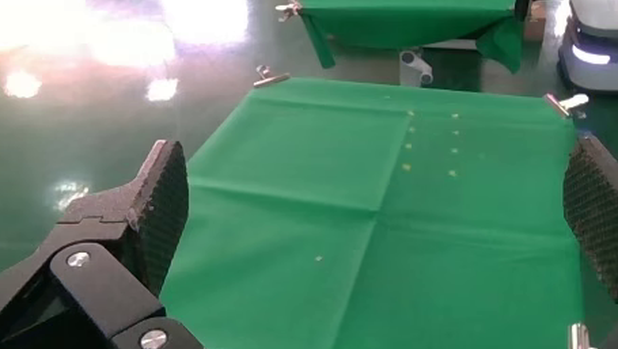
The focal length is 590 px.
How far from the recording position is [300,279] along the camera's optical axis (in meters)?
0.745

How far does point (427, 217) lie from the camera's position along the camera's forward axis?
2.721 ft

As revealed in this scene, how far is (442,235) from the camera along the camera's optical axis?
0.799 meters

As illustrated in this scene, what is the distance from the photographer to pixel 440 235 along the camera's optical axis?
79.9cm

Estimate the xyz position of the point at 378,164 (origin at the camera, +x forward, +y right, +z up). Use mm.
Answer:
(927, 109, 16)

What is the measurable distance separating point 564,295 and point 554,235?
0.103 meters

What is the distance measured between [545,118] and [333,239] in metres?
0.477

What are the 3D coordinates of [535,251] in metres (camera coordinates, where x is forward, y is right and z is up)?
(0.769, 0.297, -0.101)

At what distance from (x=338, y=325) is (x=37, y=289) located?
1.987 feet

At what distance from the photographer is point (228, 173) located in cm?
91.3

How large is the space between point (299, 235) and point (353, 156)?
0.645 feet

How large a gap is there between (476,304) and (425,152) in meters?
0.309

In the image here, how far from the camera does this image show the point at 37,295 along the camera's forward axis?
0.110m

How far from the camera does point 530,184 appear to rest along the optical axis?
87.9 centimetres

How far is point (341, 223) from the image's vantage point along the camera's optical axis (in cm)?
82.4

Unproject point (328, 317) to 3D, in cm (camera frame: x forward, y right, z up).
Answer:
(70.0, 2.3, -16.4)

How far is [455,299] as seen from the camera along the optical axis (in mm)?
714

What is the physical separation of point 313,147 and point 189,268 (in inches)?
12.08
